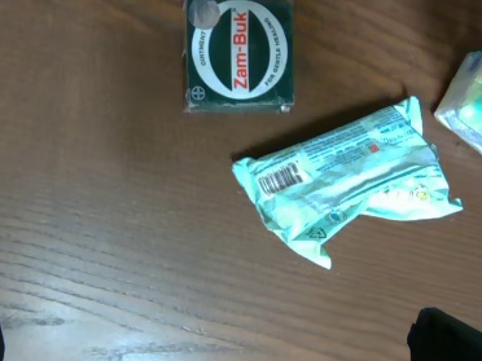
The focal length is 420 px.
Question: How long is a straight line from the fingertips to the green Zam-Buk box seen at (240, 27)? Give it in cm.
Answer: Distance is 18.9cm.

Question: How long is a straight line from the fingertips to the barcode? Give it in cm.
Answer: Distance is 16.0cm.

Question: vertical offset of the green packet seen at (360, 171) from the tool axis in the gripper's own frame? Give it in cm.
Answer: Go 2.7cm down.

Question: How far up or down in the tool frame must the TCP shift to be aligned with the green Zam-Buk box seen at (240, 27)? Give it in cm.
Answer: Go 4.7cm up.

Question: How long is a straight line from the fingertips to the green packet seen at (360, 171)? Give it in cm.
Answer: Distance is 17.5cm.

